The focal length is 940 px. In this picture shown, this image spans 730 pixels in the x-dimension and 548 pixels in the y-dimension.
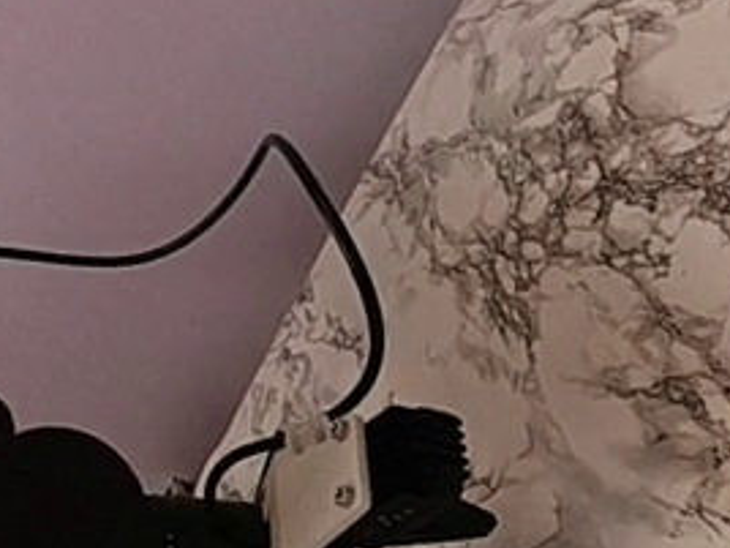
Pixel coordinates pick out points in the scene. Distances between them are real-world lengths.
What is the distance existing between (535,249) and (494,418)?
9.8cm

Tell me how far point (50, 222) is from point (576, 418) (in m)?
0.54

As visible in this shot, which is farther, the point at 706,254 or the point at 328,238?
the point at 328,238

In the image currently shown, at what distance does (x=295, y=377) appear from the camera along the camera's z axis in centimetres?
72.9

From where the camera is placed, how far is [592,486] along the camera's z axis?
384mm

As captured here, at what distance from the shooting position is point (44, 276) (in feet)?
2.59

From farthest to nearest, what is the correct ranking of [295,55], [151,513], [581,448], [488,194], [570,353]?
[295,55]
[488,194]
[570,353]
[581,448]
[151,513]

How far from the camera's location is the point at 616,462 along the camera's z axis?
14.88 inches

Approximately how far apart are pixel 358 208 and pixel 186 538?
0.47 metres

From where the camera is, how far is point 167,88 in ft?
2.60

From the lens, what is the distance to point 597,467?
1.271 ft

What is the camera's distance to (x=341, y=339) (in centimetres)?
68.6

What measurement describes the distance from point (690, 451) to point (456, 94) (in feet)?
1.37

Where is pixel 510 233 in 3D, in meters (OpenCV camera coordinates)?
(0.085, -0.024, 0.541)

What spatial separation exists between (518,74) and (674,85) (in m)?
0.18

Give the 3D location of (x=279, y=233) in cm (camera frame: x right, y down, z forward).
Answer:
(-7.7, -3.6, 83.8)

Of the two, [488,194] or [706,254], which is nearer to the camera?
[706,254]

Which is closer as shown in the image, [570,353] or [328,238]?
[570,353]

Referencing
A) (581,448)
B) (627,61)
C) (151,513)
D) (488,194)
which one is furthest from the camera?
(488,194)

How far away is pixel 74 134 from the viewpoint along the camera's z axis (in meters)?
0.78

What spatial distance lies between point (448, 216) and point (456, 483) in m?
0.35

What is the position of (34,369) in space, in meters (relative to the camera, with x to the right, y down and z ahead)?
(-0.297, 0.084, 0.804)

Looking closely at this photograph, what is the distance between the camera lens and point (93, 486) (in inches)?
10.60
